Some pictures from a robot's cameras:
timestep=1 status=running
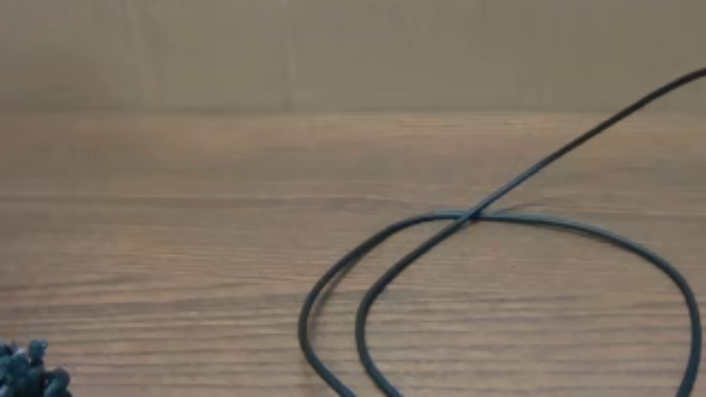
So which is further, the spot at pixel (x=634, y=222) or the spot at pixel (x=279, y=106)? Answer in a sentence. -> Between the spot at pixel (x=279, y=106) and the spot at pixel (x=634, y=222), the one that lies farther from the camera is the spot at pixel (x=279, y=106).
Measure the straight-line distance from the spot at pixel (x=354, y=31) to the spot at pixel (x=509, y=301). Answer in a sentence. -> A string stretched from the spot at pixel (x=354, y=31) to the spot at pixel (x=509, y=301) would measure 12.1 inches.
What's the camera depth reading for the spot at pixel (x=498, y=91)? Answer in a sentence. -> The distance between the lens and the spot at pixel (x=498, y=91) is 24.4 inches.
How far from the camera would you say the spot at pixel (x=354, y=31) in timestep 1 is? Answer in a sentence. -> The distance from the camera to the spot at pixel (x=354, y=31) in timestep 1 is 24.3 inches.
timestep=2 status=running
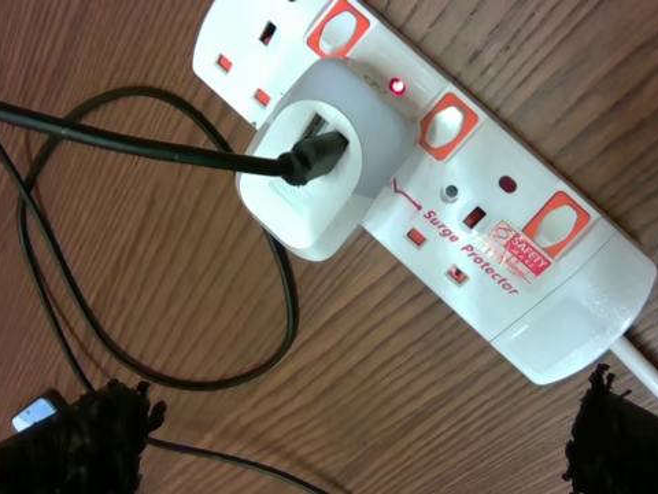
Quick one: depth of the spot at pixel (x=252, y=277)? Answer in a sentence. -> The estimated depth of the spot at pixel (x=252, y=277) from the camera is 10.0 inches.
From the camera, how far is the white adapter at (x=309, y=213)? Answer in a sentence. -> The white adapter at (x=309, y=213) sits 6.1 inches from the camera.
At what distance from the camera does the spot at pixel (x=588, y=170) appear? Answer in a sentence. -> The scene depth at the spot at pixel (x=588, y=170) is 6.5 inches.
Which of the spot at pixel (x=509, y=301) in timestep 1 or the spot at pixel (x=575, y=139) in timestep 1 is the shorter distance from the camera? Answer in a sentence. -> Between the spot at pixel (x=509, y=301) in timestep 1 and the spot at pixel (x=575, y=139) in timestep 1, the one more in the foreground is the spot at pixel (x=509, y=301) in timestep 1.
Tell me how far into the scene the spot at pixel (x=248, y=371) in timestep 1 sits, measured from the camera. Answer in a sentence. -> Looking through the camera, the spot at pixel (x=248, y=371) in timestep 1 is about 14.8 inches away.
